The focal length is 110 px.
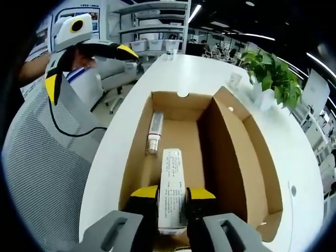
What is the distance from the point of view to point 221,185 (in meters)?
0.167

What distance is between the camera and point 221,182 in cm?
16.9

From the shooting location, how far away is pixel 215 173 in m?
0.195

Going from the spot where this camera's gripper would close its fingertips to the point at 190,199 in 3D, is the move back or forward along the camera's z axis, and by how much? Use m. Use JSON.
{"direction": "back", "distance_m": 0.046}

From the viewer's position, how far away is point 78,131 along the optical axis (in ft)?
0.627

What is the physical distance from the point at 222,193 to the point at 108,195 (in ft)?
0.703

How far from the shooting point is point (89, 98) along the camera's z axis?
4.514 ft

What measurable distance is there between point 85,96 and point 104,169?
5.745ft

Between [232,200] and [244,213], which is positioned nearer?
[244,213]

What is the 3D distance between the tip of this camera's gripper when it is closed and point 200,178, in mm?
96

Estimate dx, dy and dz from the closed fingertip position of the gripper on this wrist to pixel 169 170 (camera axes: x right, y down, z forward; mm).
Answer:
(-16, -12, 5)

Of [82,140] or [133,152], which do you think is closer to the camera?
[133,152]

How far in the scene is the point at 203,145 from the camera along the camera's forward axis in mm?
258

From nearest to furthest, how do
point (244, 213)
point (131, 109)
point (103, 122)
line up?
point (244, 213) < point (131, 109) < point (103, 122)

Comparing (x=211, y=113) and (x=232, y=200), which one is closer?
(x=232, y=200)

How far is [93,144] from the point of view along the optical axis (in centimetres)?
24.0

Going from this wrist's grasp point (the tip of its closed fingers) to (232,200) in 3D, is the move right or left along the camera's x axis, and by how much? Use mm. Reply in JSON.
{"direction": "right", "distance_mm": 76}

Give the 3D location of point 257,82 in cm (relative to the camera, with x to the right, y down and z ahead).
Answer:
(40.7, -25.4, 37.2)

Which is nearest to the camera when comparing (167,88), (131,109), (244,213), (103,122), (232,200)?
(244,213)

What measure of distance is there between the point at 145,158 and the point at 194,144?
114mm

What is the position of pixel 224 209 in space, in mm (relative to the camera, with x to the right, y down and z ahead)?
(83, 118, 134)

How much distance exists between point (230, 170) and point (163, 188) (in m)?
0.109

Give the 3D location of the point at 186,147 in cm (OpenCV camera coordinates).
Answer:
(3.3, 2.8, 25.5)

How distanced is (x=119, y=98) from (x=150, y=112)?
5.113 feet

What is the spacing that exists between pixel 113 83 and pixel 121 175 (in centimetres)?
148.2

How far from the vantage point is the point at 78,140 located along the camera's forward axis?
7.48 inches

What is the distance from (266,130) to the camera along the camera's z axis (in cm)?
32.6
